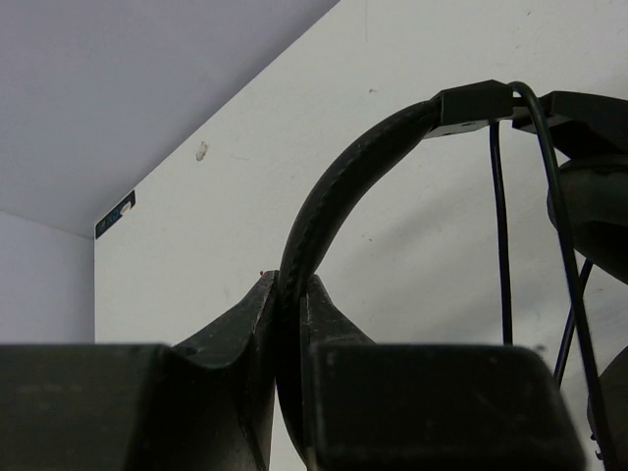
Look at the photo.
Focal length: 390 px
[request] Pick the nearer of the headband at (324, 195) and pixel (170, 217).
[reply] the headband at (324, 195)
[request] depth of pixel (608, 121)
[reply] 12.3 cm
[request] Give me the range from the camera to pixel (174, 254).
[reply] 51.3 cm
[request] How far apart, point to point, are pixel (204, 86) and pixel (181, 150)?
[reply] 10.5 cm
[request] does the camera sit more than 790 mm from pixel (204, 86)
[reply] no
